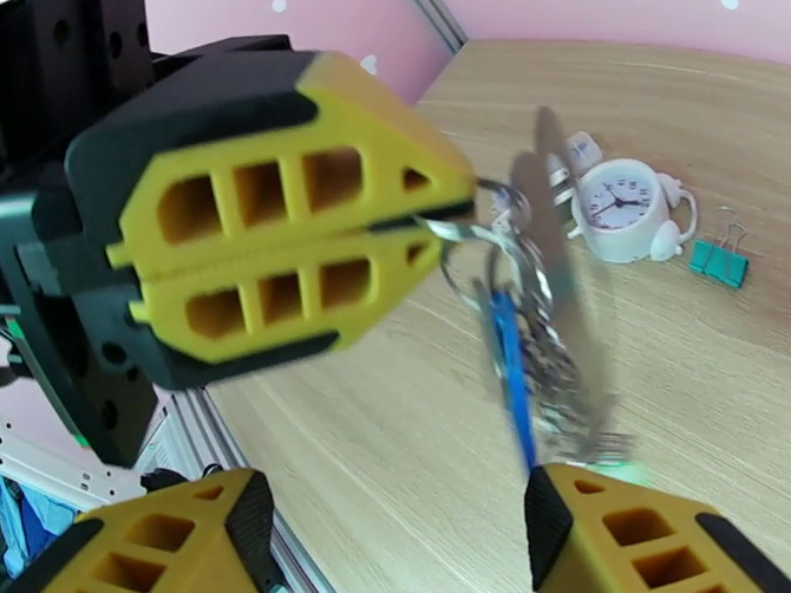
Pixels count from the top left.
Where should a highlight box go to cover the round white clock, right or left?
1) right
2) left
1
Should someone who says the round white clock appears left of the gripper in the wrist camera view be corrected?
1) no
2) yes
2
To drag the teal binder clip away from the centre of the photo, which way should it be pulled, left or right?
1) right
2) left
1
